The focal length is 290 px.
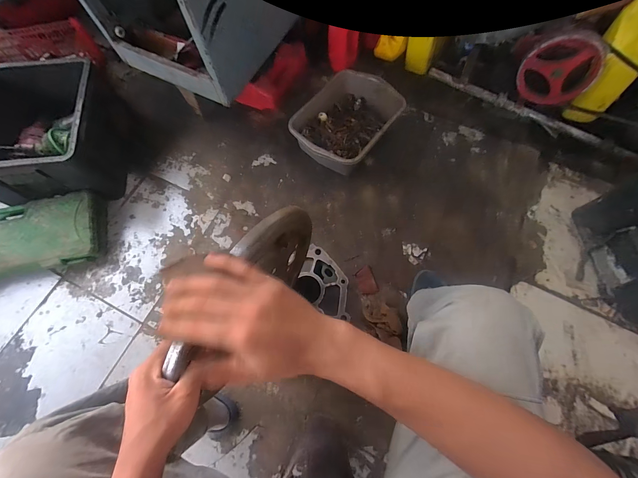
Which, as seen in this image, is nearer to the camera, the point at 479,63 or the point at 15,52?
the point at 479,63

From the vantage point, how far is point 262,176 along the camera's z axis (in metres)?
0.965

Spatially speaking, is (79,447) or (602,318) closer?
(79,447)

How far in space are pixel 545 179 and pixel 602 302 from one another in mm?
389

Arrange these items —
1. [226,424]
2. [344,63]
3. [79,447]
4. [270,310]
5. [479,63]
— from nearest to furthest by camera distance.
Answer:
1. [270,310]
2. [79,447]
3. [226,424]
4. [479,63]
5. [344,63]

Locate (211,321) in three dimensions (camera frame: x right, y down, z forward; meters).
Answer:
(-0.089, 0.068, 0.237)

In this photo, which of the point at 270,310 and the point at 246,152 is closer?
the point at 270,310

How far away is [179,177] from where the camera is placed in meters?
0.966

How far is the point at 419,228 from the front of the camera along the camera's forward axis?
88.2 centimetres

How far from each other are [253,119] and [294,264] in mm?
743

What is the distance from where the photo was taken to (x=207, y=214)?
92.4 cm

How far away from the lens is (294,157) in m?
0.988

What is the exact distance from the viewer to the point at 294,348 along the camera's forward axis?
247 millimetres

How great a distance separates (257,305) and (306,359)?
0.065 meters

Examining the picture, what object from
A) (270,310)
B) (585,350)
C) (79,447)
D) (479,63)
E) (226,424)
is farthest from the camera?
(479,63)

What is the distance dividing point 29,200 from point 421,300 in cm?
113.3

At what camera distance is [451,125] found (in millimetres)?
1026

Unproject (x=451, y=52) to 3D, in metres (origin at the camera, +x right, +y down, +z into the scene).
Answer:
(0.445, -0.628, 0.966)

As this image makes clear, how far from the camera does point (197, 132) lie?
103.6 centimetres

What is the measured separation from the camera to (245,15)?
2.326ft

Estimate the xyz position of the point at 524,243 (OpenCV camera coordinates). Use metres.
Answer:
(0.616, 0.013, 0.859)

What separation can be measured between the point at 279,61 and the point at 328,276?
0.837 meters

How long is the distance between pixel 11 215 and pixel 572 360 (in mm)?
1644
